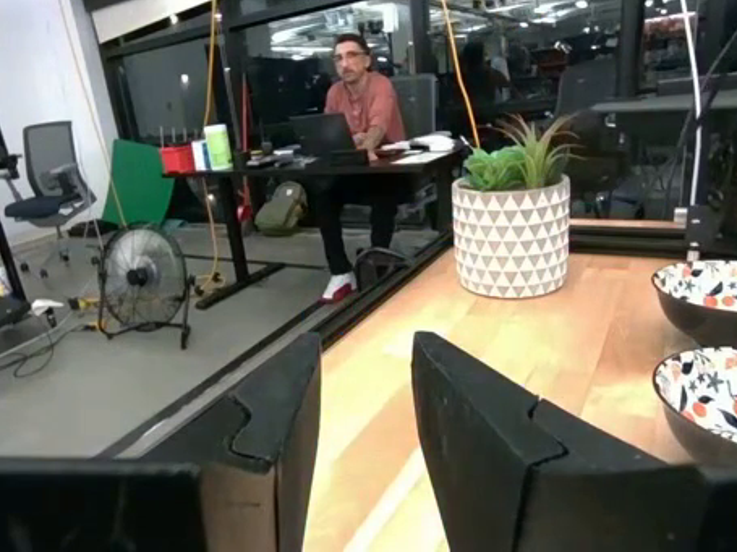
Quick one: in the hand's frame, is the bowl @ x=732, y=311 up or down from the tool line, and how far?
down 112 millimeters
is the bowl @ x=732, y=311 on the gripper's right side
yes
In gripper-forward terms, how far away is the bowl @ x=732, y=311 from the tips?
267 millimeters
